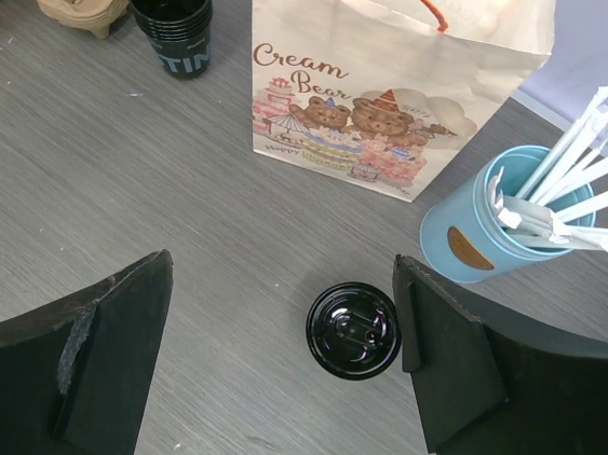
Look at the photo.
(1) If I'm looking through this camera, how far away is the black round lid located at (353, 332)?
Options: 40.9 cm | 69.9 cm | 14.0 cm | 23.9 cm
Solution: 40.9 cm
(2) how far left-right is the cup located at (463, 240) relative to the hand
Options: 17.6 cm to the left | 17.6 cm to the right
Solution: 17.6 cm to the right
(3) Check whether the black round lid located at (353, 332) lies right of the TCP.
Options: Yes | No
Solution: Yes
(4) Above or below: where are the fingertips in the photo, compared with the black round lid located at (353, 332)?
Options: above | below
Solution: above
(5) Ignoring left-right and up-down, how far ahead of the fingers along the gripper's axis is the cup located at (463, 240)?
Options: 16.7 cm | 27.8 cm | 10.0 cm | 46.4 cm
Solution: 16.7 cm
